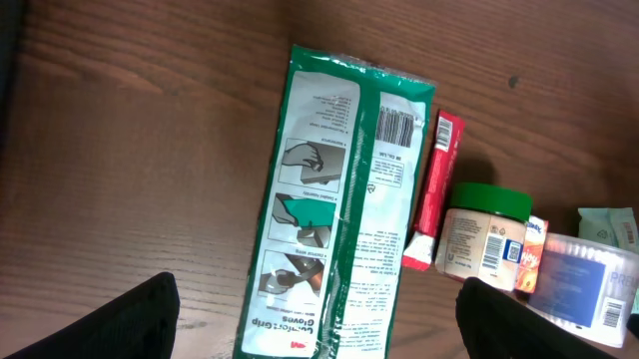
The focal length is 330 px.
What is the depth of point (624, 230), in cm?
35.4
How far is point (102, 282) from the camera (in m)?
0.246
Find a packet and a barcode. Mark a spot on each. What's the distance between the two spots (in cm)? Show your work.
Packet: at (318, 309), depth ~ 26.9 cm
Barcode: at (395, 121), depth ~ 29.4 cm
Gap across the image ~ 17.6 cm
Depth gap = 29.4 - 26.9 = 2.5 cm
Distance = sqrt(gap across the image**2 + depth gap**2) = sqrt(17.6**2 + 2.5**2) = 17.8 cm
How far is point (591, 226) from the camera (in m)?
0.344
